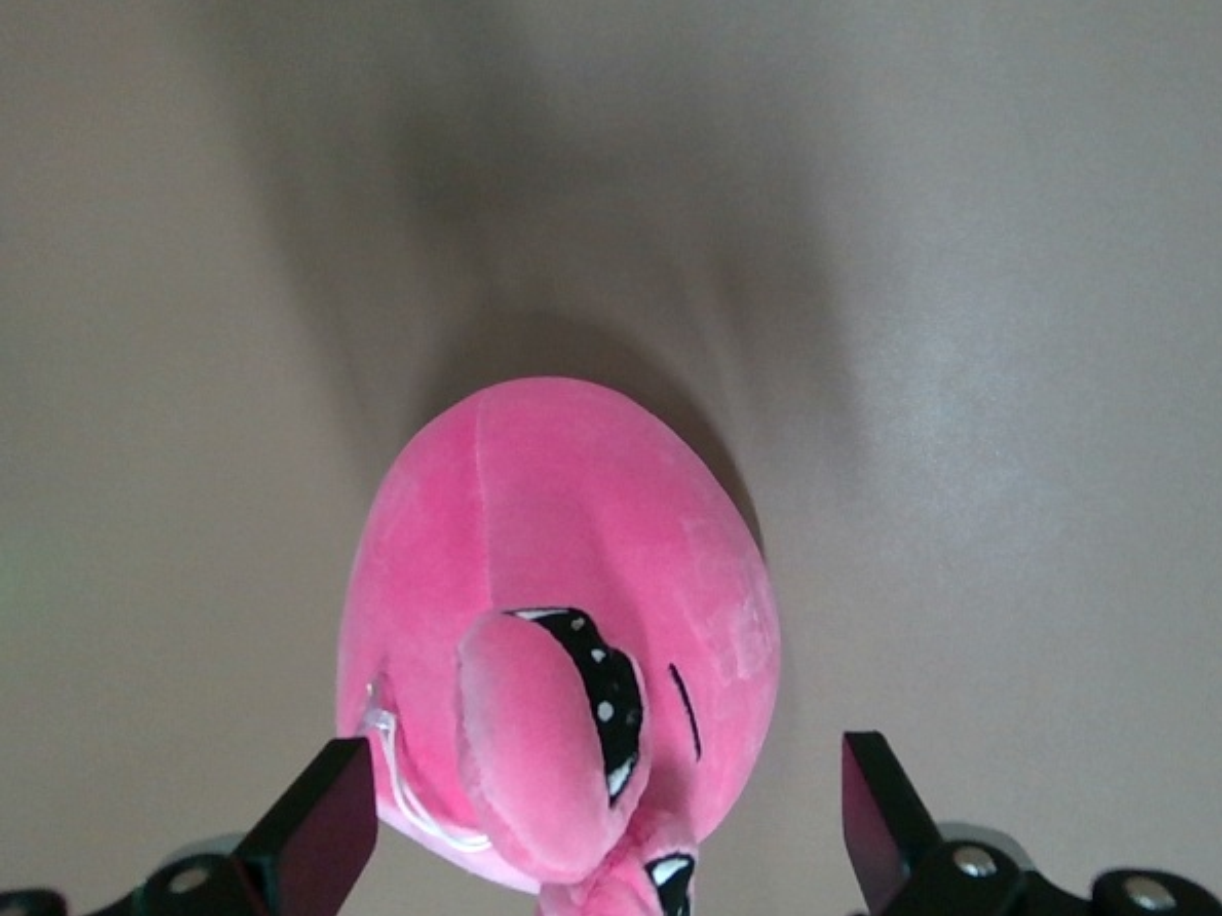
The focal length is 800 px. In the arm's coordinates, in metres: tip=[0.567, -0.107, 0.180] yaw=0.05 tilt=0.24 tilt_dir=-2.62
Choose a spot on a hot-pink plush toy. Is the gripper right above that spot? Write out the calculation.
Hot-pink plush toy: at (559, 660)
Where the gripper would land: (637, 689)
Offset right in the picture ≈ -0.014 m
Offset up in the picture ≈ 0.013 m
Picture right, in the arm's axes = (cos(yaw), sin(yaw)) = (cos(0.05), sin(0.05)) = (0.999, 0.050)
Picture up, in the arm's axes = (-sin(yaw), cos(yaw)) = (-0.050, 0.999)
Move = offset right * picture right + offset up * picture up = -0.014 * (0.999, 0.050) + 0.013 * (-0.050, 0.999) = (-0.015, 0.012) m
Target = tip + move = (0.567, -0.107) + (-0.015, 0.012) = (0.552, -0.095) m
Length of the move = sqrt((-0.015)^2 + 0.012^2) = 0.019 m
Lined up (within 0.02 m)? 0.019 < 0.02, so yes
